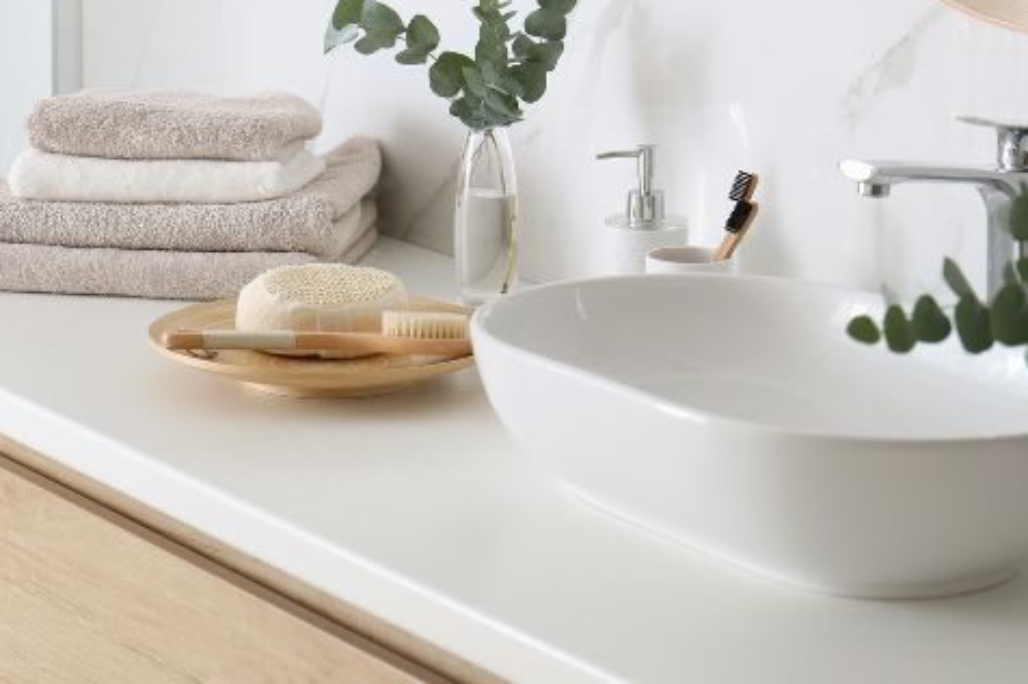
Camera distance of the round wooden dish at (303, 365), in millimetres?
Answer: roughly 2414 mm
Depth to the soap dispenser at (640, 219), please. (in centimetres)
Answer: roughly 254.9 cm
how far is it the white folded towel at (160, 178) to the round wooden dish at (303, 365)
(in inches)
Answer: roughly 13.2 in
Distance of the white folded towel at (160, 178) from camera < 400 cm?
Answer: yep
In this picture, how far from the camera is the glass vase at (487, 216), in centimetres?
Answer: roughly 261.6 cm
